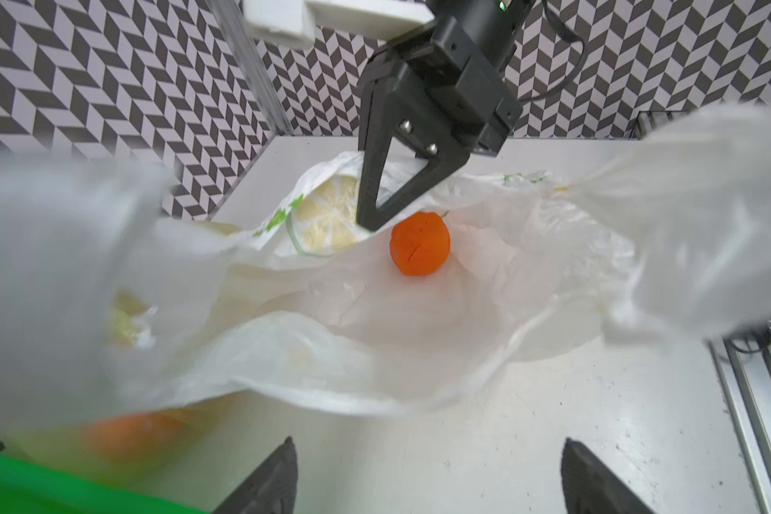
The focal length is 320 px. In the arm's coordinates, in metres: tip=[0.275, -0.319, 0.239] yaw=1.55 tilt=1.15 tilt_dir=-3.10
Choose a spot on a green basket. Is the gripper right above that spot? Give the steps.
Green basket: at (55, 501)
Going straight down, the gripper lands at: (455, 509)
Error right in the image: about -0.283 m
Error up in the image: about 0.003 m
Image right, in the arm's axes = (cos(yaw), sin(yaw)) = (cos(1.55), sin(1.55)) = (0.021, 1.000)
Image up, in the arm's axes = (-sin(yaw), cos(yaw)) = (-1.000, 0.021)
Move = error right * image right + error up * image up = -0.283 * (0.021, 1.000) + 0.003 * (-1.000, 0.021) = (-0.009, -0.283) m
Target = tip + move = (0.275, -0.319) + (-0.009, -0.283) = (0.266, -0.602) m
Distance to move = sqrt((-0.009)^2 + (-0.283)^2) = 0.283 m
Lined up (within 0.02 m)? 0.283 >= 0.02, so no
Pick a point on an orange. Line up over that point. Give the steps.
Orange: at (426, 257)
Going straight down, the gripper lands at: (455, 509)
Error right in the image: about -0.009 m
Error up in the image: about 0.223 m
Image right, in the arm's axes = (cos(yaw), sin(yaw)) = (cos(1.55), sin(1.55)) = (0.021, 1.000)
Image up, in the arm's axes = (-sin(yaw), cos(yaw)) = (-1.000, 0.021)
Move = error right * image right + error up * image up = -0.009 * (0.021, 1.000) + 0.223 * (-1.000, 0.021) = (-0.223, -0.004) m
Target = tip + move = (0.275, -0.319) + (-0.223, -0.004) = (0.052, -0.323) m
Distance to move = sqrt((-0.223)^2 + (-0.004)^2) = 0.223 m
Lined up before moving (within 0.02 m)? 0.223 >= 0.02, so no
